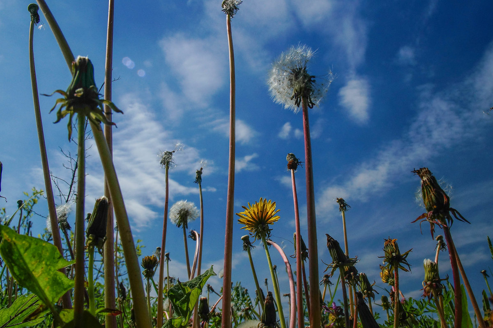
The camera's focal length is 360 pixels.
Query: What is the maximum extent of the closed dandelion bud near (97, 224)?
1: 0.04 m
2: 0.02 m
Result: 2
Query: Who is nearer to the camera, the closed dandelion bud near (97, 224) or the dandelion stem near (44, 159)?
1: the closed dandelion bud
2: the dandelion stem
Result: 1
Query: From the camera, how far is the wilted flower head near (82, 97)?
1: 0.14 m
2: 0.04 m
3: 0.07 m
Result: 1
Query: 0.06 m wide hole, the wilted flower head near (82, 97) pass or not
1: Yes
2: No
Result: 1
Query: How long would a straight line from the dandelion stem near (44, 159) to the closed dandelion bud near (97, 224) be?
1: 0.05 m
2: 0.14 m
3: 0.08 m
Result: 2
